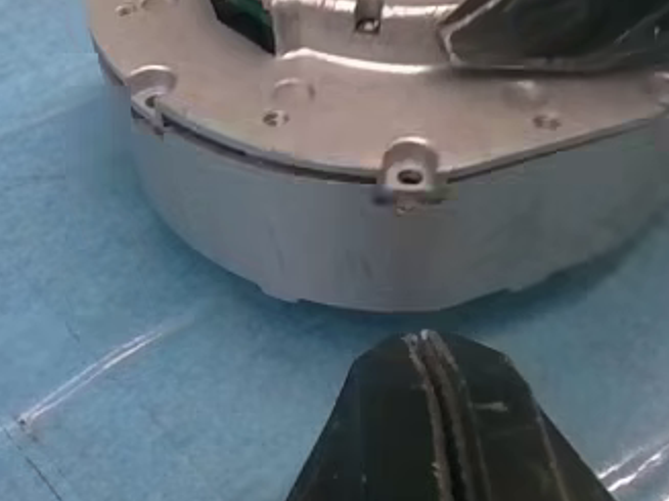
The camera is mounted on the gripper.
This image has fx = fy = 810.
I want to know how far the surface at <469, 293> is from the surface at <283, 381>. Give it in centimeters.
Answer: 2.8
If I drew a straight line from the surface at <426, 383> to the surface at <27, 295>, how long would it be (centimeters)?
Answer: 6.9
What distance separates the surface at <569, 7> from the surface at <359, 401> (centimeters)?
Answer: 4.9
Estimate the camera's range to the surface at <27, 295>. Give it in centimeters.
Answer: 12.2
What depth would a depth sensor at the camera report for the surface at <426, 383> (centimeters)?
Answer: 8.2
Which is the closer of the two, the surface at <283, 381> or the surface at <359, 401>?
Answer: surface at <359, 401>
